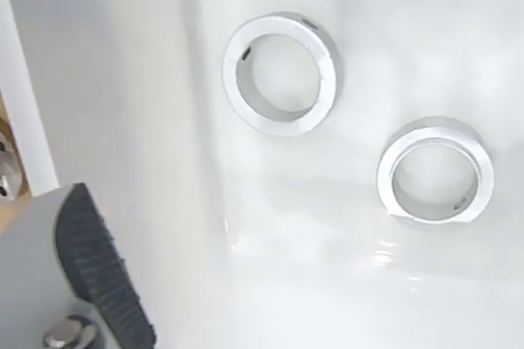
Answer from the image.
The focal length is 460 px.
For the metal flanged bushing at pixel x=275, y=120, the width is 5 cm.
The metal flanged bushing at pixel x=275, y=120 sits 20 cm from the camera.
